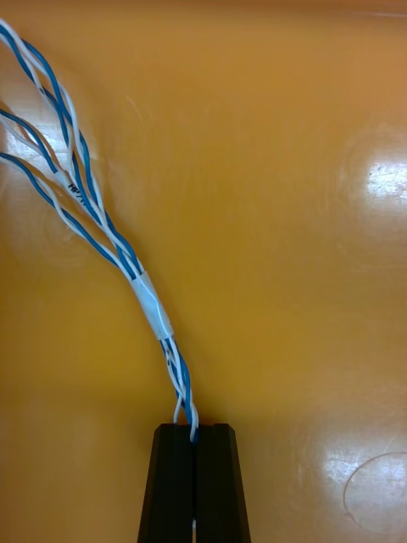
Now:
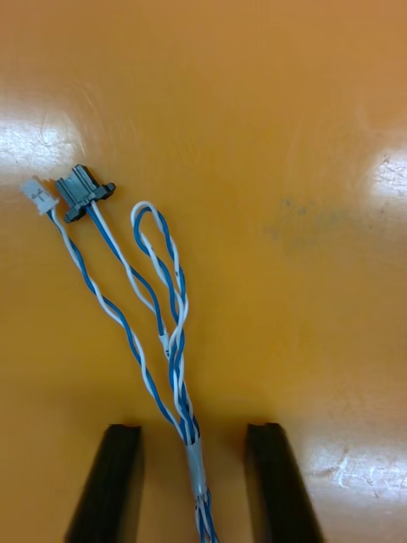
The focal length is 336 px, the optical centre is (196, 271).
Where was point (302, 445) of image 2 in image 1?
out of view
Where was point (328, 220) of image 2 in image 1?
out of view
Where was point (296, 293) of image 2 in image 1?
out of view
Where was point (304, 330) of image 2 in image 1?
out of view
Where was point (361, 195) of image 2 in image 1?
out of view
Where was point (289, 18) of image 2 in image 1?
out of view
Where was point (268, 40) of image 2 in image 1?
out of view
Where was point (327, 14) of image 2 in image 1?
out of view
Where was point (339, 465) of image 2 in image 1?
out of view
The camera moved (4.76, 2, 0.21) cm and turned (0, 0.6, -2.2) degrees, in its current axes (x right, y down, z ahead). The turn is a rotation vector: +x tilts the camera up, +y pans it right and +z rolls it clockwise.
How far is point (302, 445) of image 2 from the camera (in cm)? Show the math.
Match in image 1: out of view, so can't triangulate
Estimated depth ≈ 10.5 cm
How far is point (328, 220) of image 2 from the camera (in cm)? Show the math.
Match in image 1: out of view, so can't triangulate
Estimated depth ≈ 9.0 cm
